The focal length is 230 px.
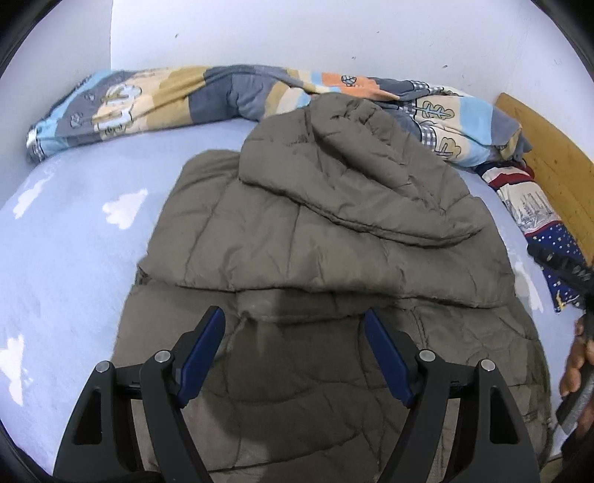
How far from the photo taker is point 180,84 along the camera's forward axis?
36.9cm

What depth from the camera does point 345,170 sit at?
0.20m

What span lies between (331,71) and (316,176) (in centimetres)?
86.1

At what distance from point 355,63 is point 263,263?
974mm

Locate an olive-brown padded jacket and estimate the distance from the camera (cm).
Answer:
(334, 242), 15.8 cm

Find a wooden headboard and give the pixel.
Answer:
(550, 156)

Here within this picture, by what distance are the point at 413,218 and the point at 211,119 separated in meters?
0.49

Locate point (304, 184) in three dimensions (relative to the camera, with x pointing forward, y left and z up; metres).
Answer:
(0.175, -0.008, 0.051)

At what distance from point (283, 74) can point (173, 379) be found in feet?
1.96

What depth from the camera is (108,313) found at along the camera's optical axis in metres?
0.17

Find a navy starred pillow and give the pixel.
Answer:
[538, 208]

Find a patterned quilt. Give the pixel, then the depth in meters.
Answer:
[223,97], 0.411 meters

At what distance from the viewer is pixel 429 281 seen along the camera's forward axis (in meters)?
0.15

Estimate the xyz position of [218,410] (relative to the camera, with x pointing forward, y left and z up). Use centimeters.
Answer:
(11.5, 4.9, -10.4)

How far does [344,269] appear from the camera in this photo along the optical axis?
0.15 meters

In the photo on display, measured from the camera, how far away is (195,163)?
22.2cm

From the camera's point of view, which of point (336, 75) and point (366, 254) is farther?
point (336, 75)

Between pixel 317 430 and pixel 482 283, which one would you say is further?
pixel 482 283

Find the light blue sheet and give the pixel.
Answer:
[74, 242]

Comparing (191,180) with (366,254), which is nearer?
(366,254)

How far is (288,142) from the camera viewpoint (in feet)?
0.69

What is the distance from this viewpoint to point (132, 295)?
15.8 cm
